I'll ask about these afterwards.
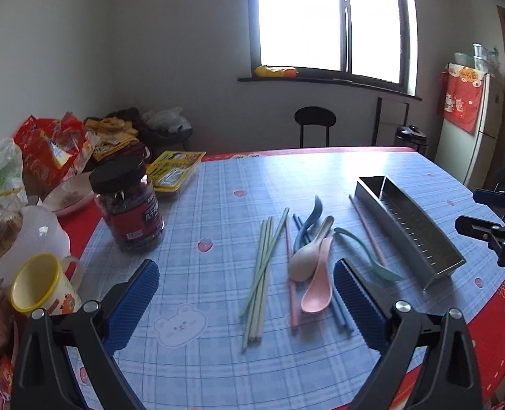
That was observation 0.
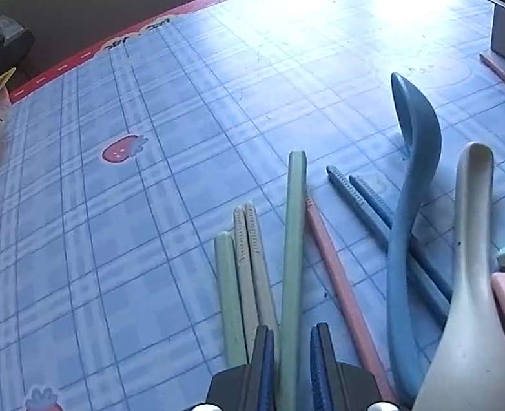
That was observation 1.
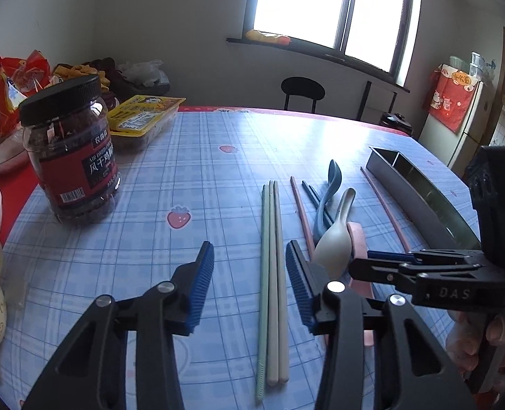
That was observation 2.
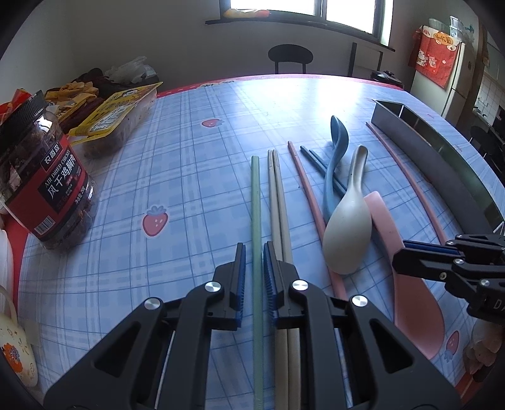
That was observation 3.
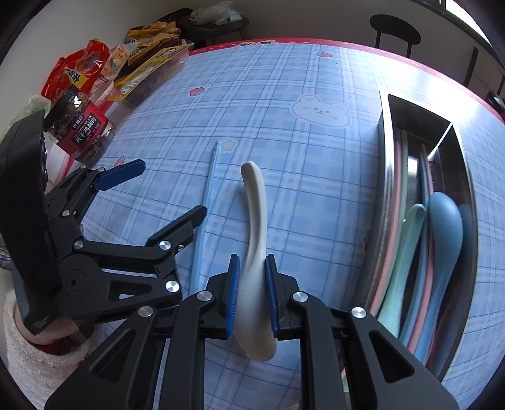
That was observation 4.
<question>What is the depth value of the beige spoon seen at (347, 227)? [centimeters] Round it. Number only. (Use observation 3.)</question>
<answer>11</answer>
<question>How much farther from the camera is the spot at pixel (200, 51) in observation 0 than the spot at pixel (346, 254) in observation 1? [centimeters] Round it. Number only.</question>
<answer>84</answer>
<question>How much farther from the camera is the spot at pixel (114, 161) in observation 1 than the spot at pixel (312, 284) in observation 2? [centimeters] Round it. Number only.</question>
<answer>14</answer>
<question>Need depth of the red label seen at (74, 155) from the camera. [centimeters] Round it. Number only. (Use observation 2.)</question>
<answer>13</answer>
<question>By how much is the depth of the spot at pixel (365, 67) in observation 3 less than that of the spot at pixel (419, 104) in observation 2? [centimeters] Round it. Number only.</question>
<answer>32</answer>
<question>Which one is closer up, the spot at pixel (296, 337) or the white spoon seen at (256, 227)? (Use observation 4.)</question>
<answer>spot at pixel (296, 337)</answer>
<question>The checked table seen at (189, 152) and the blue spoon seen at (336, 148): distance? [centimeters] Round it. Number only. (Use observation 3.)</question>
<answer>15</answer>
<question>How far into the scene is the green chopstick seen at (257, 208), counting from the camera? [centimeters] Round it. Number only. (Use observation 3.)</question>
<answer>15</answer>
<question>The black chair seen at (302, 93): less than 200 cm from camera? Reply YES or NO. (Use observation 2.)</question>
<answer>YES.</answer>
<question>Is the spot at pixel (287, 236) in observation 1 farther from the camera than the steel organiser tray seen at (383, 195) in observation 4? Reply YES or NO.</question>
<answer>YES.</answer>
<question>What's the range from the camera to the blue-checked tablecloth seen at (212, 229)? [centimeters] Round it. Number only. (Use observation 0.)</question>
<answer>37</answer>
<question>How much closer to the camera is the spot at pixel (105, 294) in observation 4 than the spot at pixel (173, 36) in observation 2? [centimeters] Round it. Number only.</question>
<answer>72</answer>
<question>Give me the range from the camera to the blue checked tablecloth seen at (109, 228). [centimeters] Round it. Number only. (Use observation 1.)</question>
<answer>19</answer>
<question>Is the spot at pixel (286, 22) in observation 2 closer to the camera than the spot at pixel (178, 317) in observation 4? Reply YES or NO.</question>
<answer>NO.</answer>
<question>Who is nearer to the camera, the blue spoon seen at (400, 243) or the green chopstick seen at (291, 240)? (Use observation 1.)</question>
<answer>blue spoon</answer>
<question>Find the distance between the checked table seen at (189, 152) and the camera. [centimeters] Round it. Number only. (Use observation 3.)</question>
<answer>20</answer>
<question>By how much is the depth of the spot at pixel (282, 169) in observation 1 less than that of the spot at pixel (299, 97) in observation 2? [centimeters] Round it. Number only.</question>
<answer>97</answer>
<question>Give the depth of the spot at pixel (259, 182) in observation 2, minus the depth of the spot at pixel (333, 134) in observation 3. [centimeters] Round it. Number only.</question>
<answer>7</answer>
